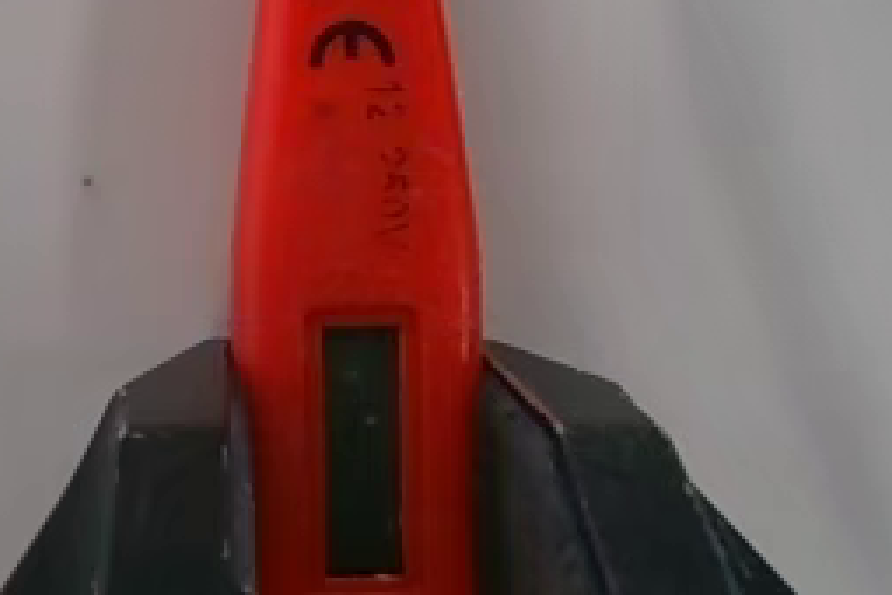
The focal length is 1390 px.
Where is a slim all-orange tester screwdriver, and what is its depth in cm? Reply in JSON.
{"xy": [351, 176], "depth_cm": 8.9}
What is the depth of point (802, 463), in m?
0.105
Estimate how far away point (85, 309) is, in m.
0.099
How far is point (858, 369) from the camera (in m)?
0.105
